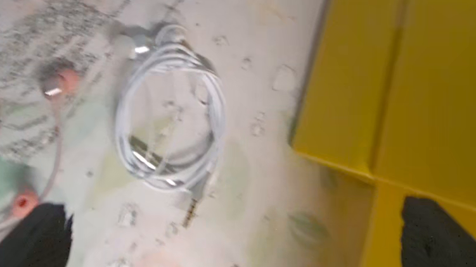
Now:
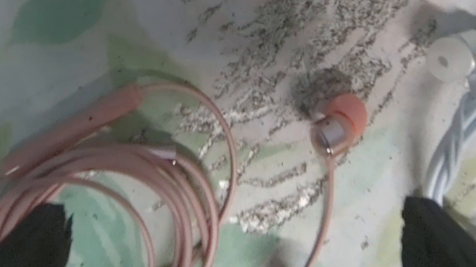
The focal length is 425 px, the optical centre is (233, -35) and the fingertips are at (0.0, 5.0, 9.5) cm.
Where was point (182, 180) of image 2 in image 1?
out of view
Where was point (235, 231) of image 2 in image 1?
out of view
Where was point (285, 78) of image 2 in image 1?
[31, 62]
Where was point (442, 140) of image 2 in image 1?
[122, 95]
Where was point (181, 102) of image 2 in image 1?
out of view
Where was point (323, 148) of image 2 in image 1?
[52, 101]
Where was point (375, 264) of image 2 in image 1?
[98, 188]
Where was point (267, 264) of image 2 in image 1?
[19, 184]
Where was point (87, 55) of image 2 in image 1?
out of view
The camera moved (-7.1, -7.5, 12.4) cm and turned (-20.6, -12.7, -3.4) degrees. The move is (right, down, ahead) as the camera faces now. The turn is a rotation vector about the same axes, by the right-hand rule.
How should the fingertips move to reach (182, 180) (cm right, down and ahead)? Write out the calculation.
In image 1: out of view, so can't triangulate
Depth by eye ≈ 12.2 cm
Right of the camera ≈ -1.4 cm
Down from the camera ≈ 5.7 cm
From the fingertips = (right, down, depth) - fingertips = (-1.4, 5.7, 12.2) - (0.0, 5.0, 9.5) = (-1.4, 0.7, 2.7) cm
Is that point where the fingertips would close? no
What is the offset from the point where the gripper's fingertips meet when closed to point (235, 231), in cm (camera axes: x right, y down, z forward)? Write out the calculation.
In image 1: out of view, so can't triangulate
Depth by eye ≈ 13.0 cm
Right of the camera ≈ 0.1 cm
Down from the camera ≈ 7.6 cm
From the fingertips = (right, down, depth) - fingertips = (0.1, 7.6, 13.0) - (0.0, 5.0, 9.5) = (0.1, 2.6, 3.5) cm
Is that point where the fingertips would close? no
